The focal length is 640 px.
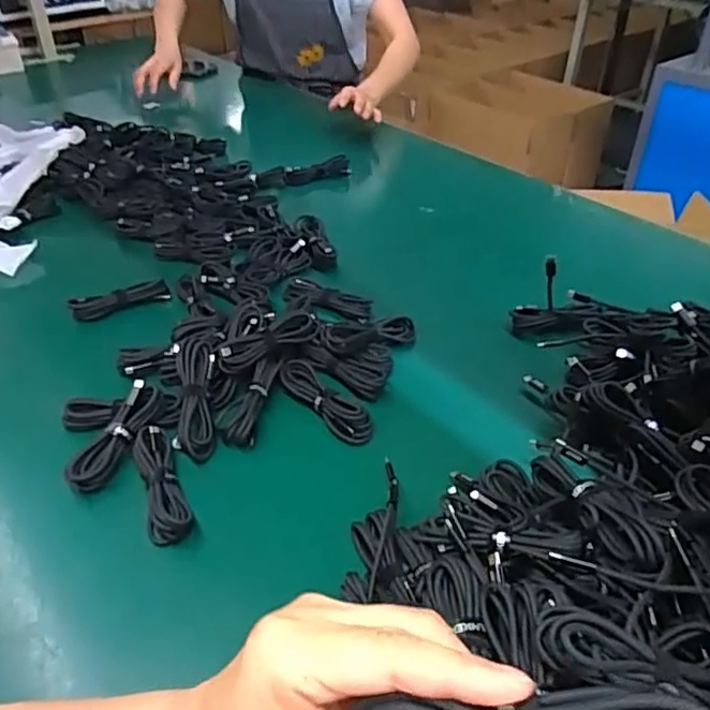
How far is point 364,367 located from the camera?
0.652m

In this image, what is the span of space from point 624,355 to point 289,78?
1.148m

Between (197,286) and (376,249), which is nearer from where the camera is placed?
(197,286)

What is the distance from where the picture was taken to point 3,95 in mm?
1477

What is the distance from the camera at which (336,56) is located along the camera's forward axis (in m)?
1.436

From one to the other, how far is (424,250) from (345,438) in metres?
0.482

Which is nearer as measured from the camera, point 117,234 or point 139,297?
point 139,297

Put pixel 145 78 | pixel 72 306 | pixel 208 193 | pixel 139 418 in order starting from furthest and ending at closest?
1. pixel 145 78
2. pixel 208 193
3. pixel 72 306
4. pixel 139 418

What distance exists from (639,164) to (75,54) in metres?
1.887

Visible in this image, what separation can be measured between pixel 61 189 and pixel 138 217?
16.5 centimetres

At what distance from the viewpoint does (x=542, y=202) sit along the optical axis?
0.991 meters

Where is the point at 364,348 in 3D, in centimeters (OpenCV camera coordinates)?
(1.0, -0.7, 66.9)

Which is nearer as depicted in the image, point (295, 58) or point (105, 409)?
point (105, 409)

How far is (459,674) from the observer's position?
0.193m

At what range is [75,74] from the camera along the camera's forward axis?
1652mm

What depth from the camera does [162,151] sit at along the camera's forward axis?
3.645 ft

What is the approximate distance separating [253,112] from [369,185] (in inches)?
18.72

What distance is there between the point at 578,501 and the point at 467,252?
0.581 meters

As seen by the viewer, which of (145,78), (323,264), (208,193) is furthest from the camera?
(145,78)

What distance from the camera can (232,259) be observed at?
83.0 centimetres

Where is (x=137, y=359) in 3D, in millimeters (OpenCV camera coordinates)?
(-221, 5, 655)

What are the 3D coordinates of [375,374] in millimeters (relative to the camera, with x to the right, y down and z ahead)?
(21, 20, 638)

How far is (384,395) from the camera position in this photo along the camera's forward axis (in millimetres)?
634
